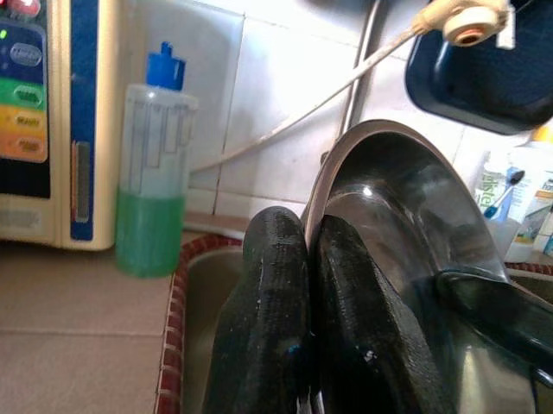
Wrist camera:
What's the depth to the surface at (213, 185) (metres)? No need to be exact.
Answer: 0.48m
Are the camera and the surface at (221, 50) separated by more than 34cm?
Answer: yes
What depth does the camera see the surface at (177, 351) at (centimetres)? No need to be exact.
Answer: 25cm
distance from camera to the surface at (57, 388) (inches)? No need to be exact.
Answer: 8in
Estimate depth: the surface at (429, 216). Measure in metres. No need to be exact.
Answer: 0.20m
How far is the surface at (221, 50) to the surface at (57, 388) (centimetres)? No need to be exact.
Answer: 39cm
